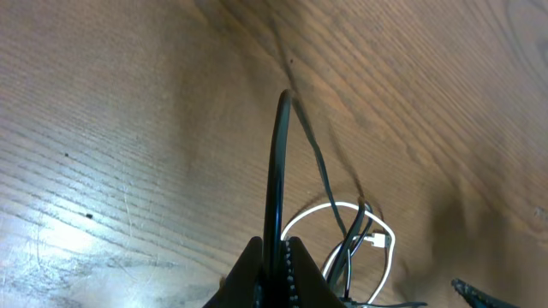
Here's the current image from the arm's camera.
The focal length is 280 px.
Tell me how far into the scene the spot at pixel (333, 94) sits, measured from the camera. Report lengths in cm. Roughly 26.3 centimeters from the viewpoint.
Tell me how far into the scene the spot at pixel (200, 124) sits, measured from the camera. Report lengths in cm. Roughly 21.9 centimeters from the viewpoint.
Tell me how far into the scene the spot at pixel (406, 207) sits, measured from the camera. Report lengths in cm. Roughly 32.1 centimeters from the viewpoint.
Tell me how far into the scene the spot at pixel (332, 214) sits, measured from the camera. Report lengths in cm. Roughly 28.0 centimeters from the viewpoint.
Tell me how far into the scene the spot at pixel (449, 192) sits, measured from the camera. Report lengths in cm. Roughly 35.0 centimeters from the viewpoint.
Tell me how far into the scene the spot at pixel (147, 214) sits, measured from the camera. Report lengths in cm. Roughly 21.1 centimeters from the viewpoint.
